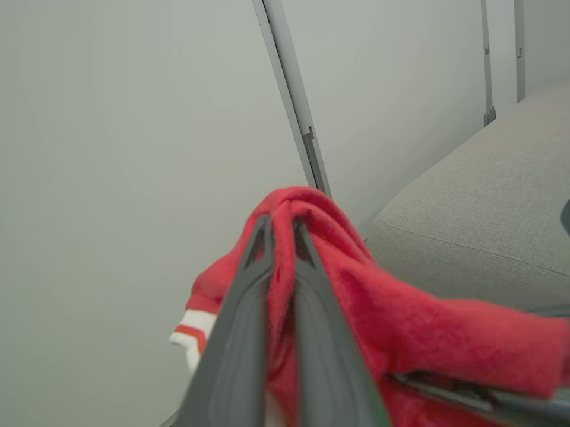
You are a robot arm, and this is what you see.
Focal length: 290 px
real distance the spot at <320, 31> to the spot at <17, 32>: 59.8 cm
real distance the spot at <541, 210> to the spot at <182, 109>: 60.9 cm
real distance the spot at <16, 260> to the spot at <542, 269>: 73.5 cm
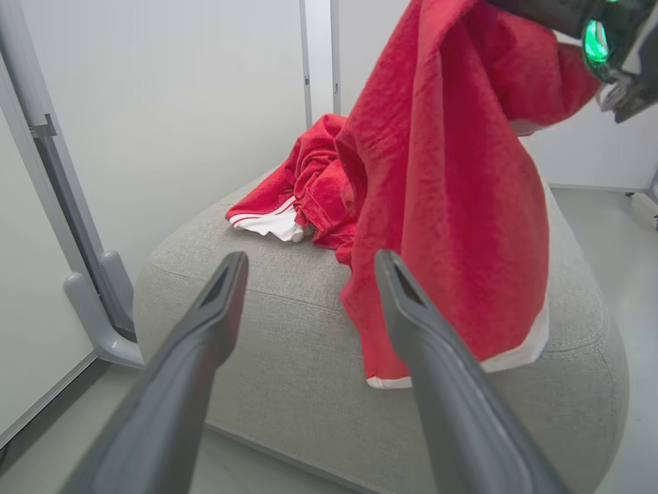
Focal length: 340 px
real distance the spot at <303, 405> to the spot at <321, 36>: 138.2 cm
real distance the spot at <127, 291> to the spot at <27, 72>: 41.5 cm
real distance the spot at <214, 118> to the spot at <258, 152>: 24.5 cm
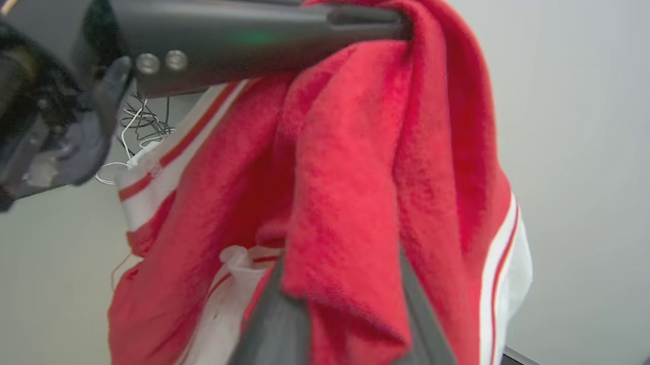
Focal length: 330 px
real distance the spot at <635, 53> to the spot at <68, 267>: 110.9 cm
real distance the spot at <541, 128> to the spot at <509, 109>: 5.7 cm
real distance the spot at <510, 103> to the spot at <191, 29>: 54.9 cm
